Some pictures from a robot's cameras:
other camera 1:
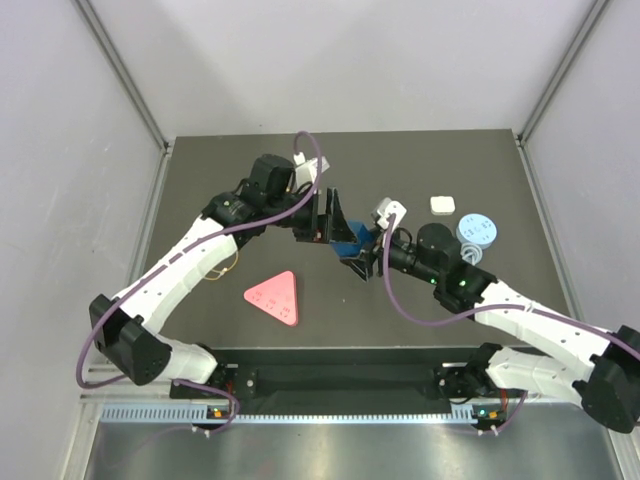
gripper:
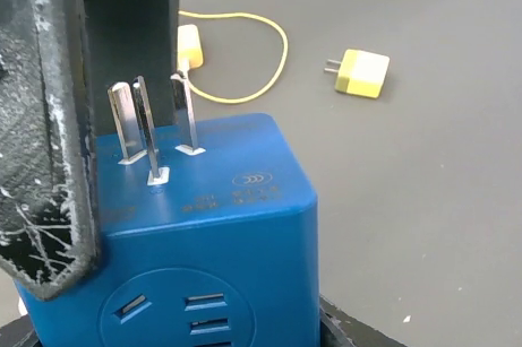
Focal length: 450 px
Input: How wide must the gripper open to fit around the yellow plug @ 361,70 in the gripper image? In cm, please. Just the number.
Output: 4.6
